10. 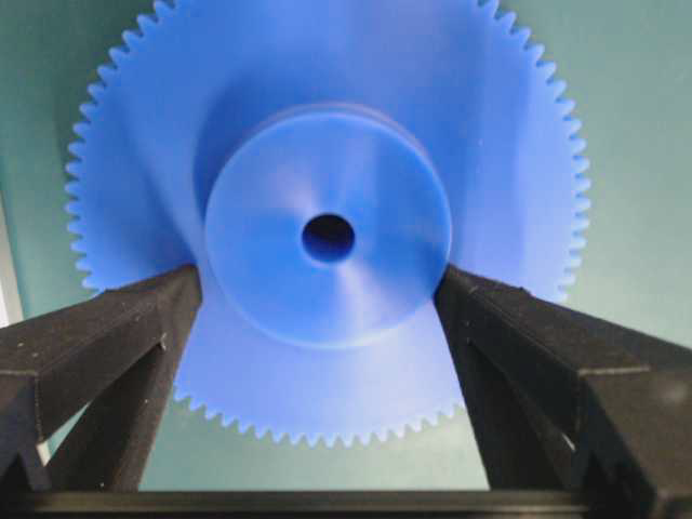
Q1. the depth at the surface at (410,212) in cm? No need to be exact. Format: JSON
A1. {"result_cm": 15}

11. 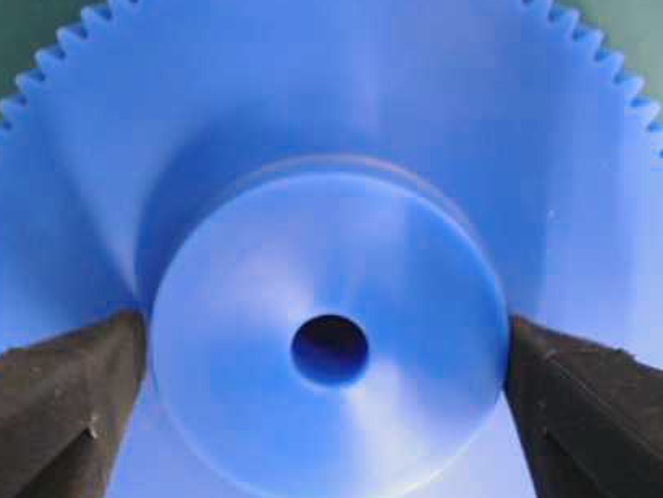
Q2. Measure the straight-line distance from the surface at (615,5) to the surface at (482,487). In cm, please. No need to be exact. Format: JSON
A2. {"result_cm": 8}

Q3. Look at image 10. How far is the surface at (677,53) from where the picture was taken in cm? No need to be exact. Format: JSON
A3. {"result_cm": 16}

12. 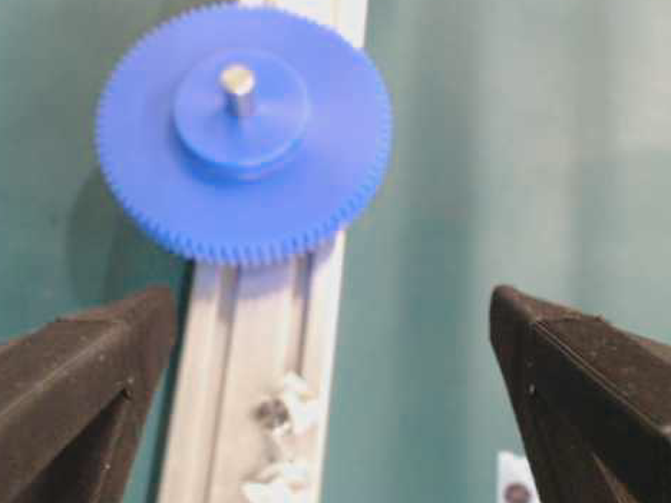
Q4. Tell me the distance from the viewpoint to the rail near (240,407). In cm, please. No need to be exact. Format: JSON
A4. {"result_cm": 35}

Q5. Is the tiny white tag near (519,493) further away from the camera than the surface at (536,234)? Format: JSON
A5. {"result": false}

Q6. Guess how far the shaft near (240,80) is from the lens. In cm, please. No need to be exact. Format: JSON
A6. {"result_cm": 34}

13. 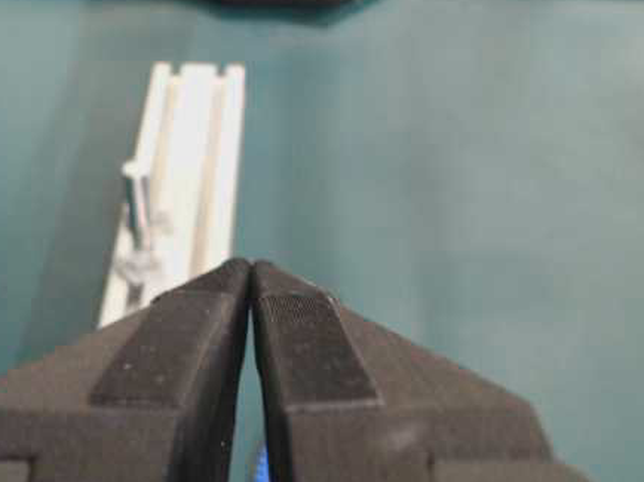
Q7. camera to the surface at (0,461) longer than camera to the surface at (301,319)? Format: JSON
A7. {"result": false}

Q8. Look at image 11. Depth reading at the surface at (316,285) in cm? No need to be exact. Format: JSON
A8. {"result_cm": 15}

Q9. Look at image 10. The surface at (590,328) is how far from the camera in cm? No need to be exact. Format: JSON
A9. {"result_cm": 12}

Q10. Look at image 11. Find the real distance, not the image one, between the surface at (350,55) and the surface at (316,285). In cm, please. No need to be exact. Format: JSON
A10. {"result_cm": 3}

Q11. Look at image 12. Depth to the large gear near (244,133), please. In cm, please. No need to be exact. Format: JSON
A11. {"result_cm": 35}

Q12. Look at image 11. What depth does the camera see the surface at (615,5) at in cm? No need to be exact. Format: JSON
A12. {"result_cm": 16}

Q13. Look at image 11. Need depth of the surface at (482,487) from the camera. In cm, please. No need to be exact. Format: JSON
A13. {"result_cm": 17}

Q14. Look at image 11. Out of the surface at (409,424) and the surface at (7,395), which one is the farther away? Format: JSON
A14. {"result": "surface at (409,424)"}

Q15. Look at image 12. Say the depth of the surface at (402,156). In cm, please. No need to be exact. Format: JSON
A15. {"result_cm": 44}

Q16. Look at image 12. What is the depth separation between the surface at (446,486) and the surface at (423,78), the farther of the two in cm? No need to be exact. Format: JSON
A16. {"result_cm": 9}

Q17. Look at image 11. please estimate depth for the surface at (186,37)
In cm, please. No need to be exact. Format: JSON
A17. {"result_cm": 15}

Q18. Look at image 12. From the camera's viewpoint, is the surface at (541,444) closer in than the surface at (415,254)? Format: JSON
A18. {"result": true}

